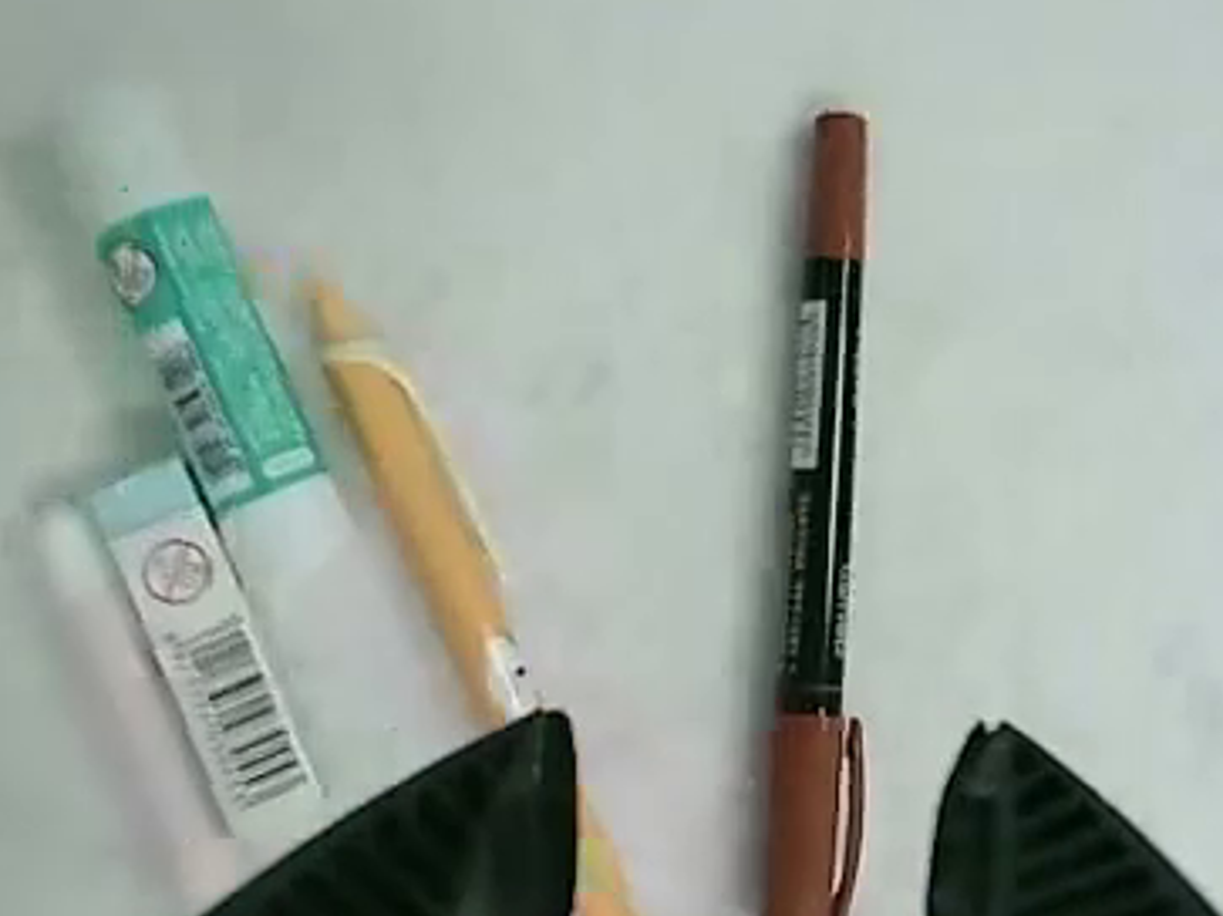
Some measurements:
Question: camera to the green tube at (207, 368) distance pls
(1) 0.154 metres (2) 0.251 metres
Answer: 2

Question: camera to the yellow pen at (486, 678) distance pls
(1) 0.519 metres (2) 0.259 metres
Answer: 2

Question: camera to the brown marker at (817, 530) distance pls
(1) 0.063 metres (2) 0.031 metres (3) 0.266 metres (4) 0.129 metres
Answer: 3

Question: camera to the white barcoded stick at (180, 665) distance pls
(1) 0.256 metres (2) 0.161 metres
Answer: 1

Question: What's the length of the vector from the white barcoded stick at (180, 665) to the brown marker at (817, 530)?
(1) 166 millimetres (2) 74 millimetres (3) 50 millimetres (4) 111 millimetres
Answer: 4

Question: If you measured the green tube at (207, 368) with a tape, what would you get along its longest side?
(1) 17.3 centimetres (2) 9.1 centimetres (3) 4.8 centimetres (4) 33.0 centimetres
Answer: 2

